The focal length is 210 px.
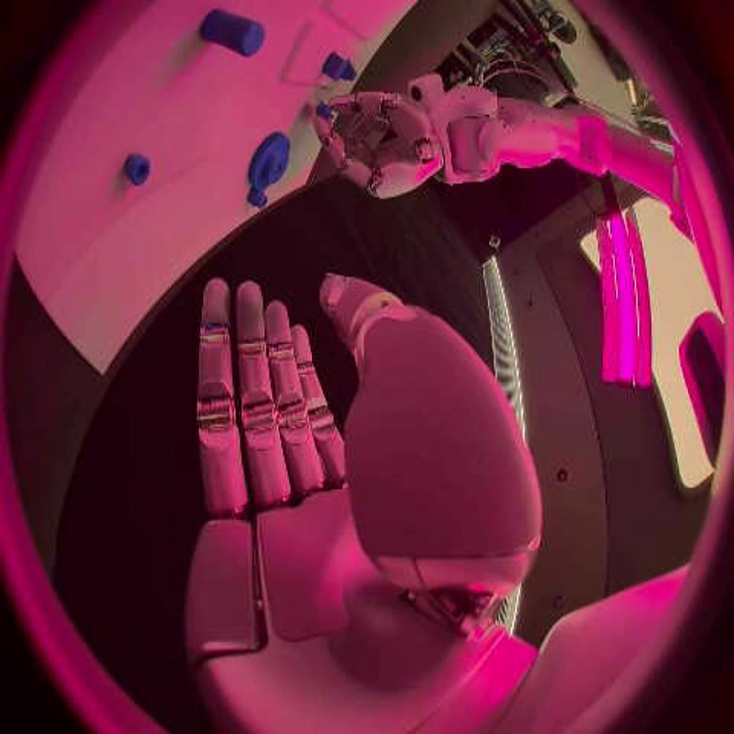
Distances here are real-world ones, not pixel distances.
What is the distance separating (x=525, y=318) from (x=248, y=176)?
7.028ft

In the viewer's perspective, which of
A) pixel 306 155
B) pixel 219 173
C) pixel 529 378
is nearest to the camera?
pixel 219 173

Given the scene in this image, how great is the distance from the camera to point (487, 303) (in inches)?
80.60

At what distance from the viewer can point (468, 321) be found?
145.2 cm

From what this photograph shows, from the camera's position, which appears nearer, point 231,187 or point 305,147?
point 231,187

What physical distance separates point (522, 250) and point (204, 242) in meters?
2.690

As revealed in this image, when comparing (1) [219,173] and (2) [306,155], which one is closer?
(1) [219,173]

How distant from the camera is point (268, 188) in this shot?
0.232m

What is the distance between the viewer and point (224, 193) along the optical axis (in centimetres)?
15.7

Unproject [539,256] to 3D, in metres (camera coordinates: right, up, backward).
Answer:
(1.809, 0.899, -1.545)

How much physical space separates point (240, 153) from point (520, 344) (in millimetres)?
2060

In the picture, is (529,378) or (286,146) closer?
(286,146)

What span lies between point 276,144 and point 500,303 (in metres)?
2.340

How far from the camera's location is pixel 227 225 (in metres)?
0.200

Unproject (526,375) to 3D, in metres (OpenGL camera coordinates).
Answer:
(1.348, -0.063, -1.381)

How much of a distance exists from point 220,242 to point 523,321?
2.154 meters

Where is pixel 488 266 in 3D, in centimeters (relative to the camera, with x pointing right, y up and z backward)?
(157.6, 98.9, -219.2)

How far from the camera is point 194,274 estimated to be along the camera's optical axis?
18.8cm

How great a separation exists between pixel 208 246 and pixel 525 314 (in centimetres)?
220.3

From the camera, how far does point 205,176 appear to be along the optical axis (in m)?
0.119

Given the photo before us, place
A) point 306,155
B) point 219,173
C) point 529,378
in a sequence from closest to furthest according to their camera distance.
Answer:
point 219,173
point 306,155
point 529,378

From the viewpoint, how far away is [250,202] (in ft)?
0.674

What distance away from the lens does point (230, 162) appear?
0.442 ft
